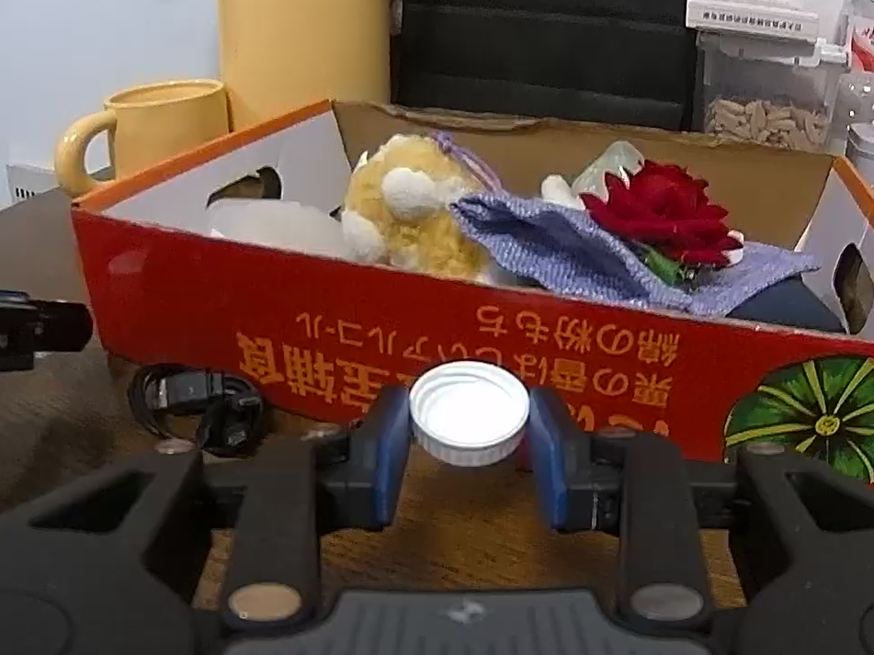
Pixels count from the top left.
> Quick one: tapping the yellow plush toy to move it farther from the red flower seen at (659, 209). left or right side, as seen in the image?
right
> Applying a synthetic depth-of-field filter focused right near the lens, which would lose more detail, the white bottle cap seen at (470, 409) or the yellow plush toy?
the yellow plush toy
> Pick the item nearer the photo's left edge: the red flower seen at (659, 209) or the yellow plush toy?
the yellow plush toy
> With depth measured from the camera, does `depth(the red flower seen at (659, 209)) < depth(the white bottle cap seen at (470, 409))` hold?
no
